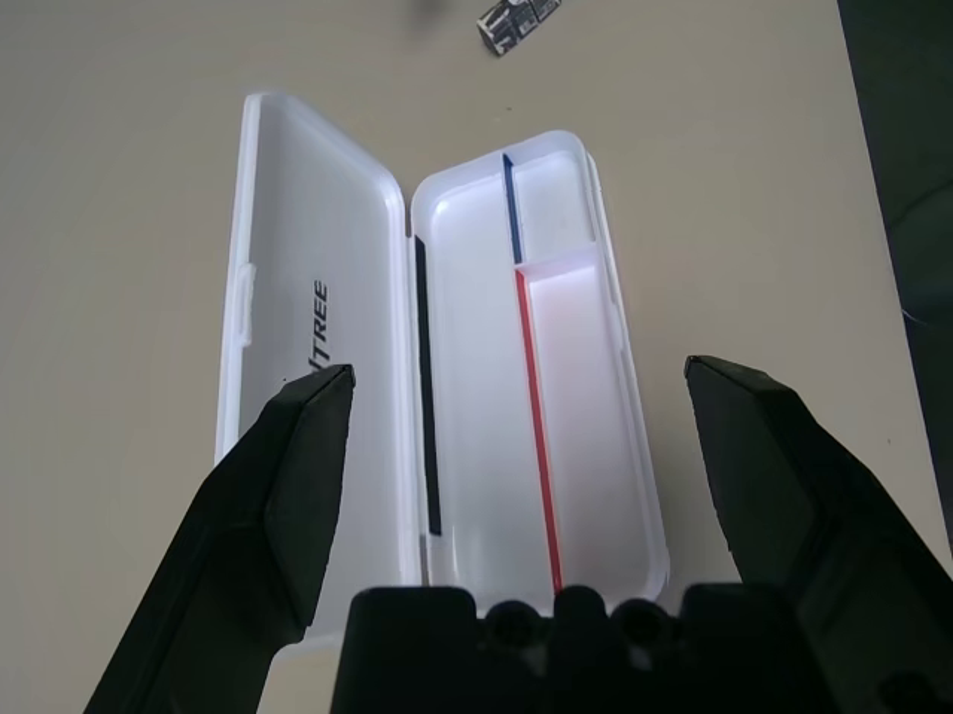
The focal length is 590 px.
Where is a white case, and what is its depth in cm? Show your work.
Location: (322, 259)
Opposite edges: (220, 378), (626, 325)
Span in the image = sqrt((626 - 220)**2 + (378 - 325)**2) = 409 px
Physical span ~ 14.7 cm
Distance from the camera = focal length * physical span / span in the image = 590 * 14.7 / 409 = 21.2 cm
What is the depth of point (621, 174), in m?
0.257
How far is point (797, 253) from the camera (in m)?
0.215
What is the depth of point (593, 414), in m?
0.224
